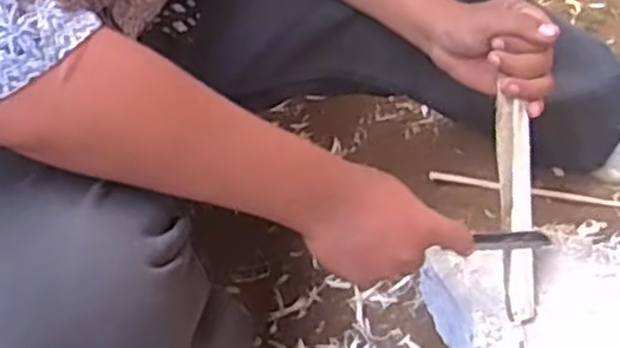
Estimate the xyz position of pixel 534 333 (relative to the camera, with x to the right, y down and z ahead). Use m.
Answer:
(0.201, 0.142, 0.681)

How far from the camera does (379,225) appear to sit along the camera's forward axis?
57.5cm

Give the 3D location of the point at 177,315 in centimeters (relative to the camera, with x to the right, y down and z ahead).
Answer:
(-8.2, 8.8, 47.6)

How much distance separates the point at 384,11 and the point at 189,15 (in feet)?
0.631

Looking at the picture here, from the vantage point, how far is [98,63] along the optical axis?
1.502 ft

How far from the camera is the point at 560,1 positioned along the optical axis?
53.37 inches

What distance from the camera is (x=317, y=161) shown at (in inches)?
21.63

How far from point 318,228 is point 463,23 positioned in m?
0.247

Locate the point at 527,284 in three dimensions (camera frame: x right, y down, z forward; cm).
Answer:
(19.9, 10.1, 69.3)

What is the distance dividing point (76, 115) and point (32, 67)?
4.6cm

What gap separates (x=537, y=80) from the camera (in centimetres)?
65.6

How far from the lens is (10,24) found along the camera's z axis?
413mm

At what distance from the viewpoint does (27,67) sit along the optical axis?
0.420 metres

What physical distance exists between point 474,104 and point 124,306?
472 mm

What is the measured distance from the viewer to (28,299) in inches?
16.37

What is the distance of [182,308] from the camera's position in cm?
49.2

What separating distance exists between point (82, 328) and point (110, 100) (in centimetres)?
13.8
